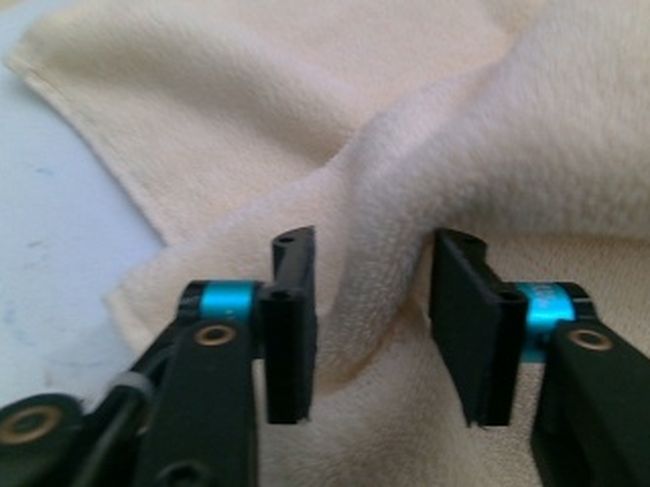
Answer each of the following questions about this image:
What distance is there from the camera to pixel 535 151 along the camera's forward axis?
3.79 inches

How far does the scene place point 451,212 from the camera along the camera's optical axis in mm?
105

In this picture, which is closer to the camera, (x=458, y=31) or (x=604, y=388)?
(x=604, y=388)

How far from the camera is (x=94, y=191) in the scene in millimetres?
180

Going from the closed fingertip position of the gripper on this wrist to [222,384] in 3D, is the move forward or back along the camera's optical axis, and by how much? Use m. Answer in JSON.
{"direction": "back", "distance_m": 0.054}

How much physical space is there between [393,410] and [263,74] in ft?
0.507

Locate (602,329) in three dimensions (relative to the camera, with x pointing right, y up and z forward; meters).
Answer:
(0.046, -0.014, 0.071)

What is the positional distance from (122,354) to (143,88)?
12.5cm

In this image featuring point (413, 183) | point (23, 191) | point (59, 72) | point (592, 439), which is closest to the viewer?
point (592, 439)

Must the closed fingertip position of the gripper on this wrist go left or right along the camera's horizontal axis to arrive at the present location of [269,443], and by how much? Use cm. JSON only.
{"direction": "left", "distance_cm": 2.6}

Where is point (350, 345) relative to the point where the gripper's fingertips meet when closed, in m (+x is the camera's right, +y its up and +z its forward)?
(-0.005, -0.019, 0.001)

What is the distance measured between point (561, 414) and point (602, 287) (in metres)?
0.077

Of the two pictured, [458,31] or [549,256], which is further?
[458,31]

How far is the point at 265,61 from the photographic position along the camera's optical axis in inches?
7.89

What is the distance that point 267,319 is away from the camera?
7.6 centimetres

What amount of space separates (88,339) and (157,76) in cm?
12.4

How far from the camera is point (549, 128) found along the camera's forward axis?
96mm

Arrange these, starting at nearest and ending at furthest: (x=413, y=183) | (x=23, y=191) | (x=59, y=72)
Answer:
(x=413, y=183) < (x=23, y=191) < (x=59, y=72)

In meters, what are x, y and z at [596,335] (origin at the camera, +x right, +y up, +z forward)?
(0.044, -0.015, 0.070)

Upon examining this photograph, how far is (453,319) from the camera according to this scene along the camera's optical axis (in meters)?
0.090

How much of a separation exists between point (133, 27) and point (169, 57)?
0.96 inches

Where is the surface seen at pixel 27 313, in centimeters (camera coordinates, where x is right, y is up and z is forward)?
(-10.5, -2.5, 15.6)

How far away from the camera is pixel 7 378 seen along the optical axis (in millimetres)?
146

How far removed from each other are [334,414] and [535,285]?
0.212 feet

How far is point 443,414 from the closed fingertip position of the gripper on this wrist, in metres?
0.043

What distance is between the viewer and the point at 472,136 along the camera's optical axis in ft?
0.334

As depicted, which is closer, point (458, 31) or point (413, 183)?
point (413, 183)
